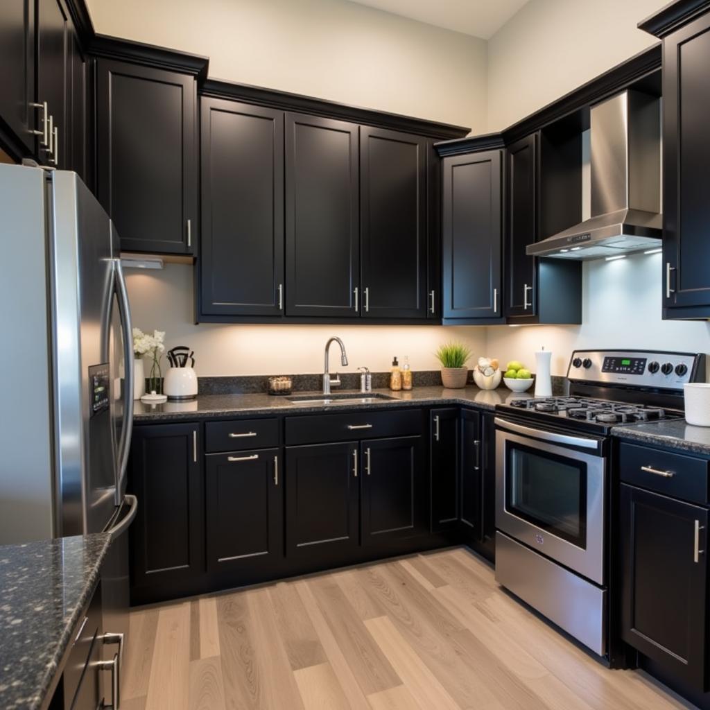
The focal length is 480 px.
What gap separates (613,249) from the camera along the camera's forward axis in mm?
2506

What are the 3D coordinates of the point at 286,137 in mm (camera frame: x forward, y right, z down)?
(2828, -406, -1292)

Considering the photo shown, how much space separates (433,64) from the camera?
11.9 ft

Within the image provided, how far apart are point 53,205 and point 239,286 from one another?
147cm

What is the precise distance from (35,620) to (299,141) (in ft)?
9.08

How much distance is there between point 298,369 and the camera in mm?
3219

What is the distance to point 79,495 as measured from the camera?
1.34 m

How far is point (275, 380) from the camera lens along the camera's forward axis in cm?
303

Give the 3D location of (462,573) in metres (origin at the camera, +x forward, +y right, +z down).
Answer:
(2.66, 0.60, 1.22)

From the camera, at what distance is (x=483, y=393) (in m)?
3.13

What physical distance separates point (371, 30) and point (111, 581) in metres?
3.69

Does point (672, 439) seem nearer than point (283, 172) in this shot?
Yes

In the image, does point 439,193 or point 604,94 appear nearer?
point 604,94

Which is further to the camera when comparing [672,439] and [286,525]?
[286,525]

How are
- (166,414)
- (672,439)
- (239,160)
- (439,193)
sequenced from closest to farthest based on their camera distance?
(672,439)
(166,414)
(239,160)
(439,193)

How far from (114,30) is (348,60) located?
1.48 meters

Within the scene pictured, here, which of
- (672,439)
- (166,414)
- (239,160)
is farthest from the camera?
(239,160)

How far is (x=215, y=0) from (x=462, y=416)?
119 inches

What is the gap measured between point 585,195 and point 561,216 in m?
0.20

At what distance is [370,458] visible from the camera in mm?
2732

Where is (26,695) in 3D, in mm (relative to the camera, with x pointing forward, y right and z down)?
(500, -345, 358)

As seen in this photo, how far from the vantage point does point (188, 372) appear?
276cm

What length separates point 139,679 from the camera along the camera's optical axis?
5.95ft
